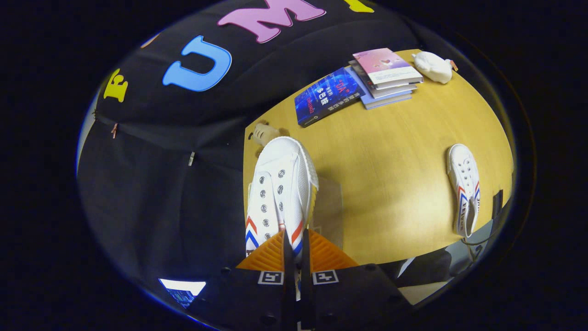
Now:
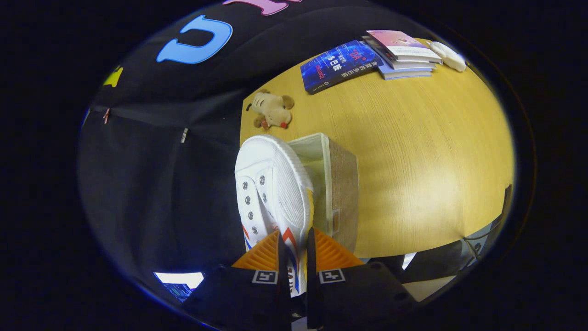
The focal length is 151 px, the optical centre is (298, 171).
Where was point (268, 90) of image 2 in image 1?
[267, 121]
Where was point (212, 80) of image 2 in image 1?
[216, 109]
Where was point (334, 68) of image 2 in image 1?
[322, 102]
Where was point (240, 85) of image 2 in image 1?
[241, 113]
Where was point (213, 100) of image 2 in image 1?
[218, 127]
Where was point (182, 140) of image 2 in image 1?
[189, 164]
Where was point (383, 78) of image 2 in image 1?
[365, 108]
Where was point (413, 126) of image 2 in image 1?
[390, 152]
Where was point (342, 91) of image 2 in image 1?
[329, 124]
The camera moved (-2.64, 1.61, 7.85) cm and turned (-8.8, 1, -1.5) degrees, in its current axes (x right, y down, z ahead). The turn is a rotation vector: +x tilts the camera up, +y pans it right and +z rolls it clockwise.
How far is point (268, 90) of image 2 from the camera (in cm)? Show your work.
In image 1: (267, 121)
Lens distortion: too large to triangulate
Estimated depth ≈ 59.4 cm
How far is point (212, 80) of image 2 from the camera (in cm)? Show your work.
In image 1: (216, 109)
Lens distortion: too large to triangulate
Estimated depth ≈ 55.3 cm
